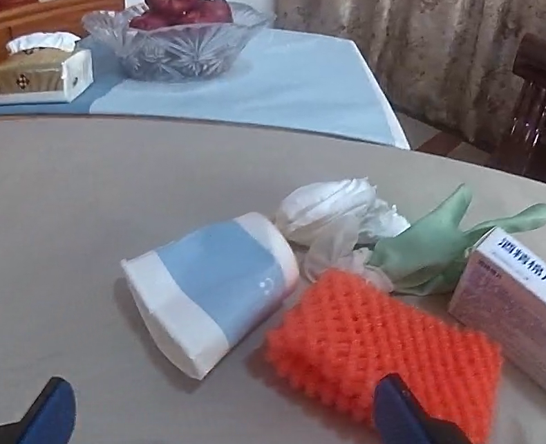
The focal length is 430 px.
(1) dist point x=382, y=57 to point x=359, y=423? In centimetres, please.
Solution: Straight line: 214.8 cm.
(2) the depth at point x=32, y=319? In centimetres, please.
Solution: I'd say 20.8 cm.
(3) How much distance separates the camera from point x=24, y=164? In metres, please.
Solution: Looks like 0.341 m.
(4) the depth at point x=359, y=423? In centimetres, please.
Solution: Its depth is about 18.3 cm.
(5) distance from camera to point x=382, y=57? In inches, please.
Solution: I'd estimate 80.1 in.
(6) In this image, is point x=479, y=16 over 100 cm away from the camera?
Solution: yep
